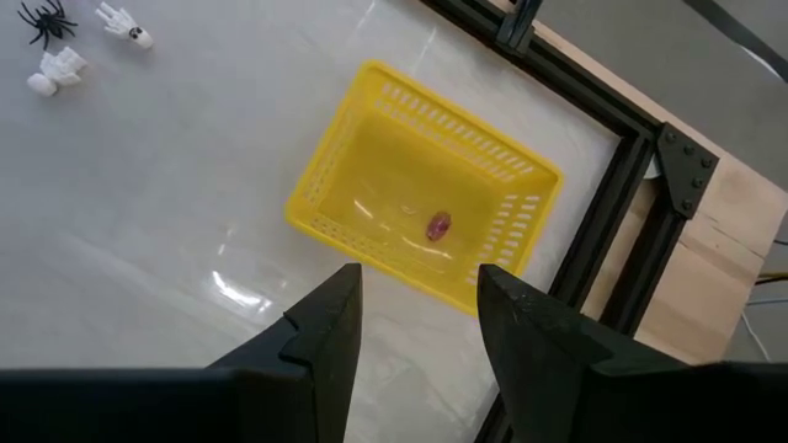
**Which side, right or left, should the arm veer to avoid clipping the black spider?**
right

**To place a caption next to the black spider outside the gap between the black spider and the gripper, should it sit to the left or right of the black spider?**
left

